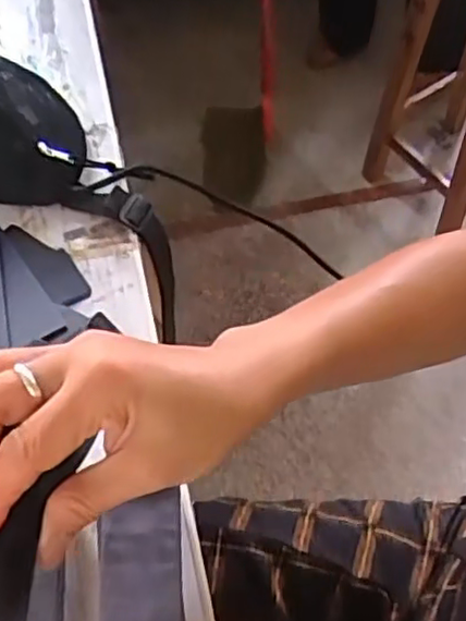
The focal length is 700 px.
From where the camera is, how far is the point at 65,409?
0.896ft

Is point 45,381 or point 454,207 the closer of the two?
point 45,381

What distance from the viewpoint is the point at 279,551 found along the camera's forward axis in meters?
0.527

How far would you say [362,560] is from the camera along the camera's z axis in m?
0.534

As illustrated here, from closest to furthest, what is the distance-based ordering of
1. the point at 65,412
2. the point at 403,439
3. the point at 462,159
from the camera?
the point at 65,412, the point at 403,439, the point at 462,159

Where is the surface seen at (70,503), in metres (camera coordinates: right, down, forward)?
(-0.067, 0.080, 0.288)

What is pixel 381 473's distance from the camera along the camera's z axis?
1.166m

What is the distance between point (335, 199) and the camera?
161.5cm

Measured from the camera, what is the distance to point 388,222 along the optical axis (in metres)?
1.569

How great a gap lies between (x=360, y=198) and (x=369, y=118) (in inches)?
10.66

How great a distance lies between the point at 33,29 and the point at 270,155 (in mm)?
1033

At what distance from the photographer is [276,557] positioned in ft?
1.721

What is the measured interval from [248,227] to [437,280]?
1.132 m

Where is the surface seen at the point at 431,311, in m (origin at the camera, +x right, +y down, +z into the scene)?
(0.119, 0.001, 0.414)

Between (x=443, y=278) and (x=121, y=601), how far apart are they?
264 millimetres

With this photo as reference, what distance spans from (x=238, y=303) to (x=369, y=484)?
429 mm

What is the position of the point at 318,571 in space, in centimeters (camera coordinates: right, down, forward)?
(6.6, 20.2, 52.2)

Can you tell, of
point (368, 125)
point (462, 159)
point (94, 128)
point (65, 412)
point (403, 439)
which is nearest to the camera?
point (65, 412)

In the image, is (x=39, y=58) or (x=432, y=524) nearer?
(x=432, y=524)

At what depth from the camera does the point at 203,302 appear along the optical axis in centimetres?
135.9

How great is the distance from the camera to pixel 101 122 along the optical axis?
63.7cm

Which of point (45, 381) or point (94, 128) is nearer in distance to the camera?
point (45, 381)

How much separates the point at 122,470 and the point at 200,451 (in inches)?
1.31
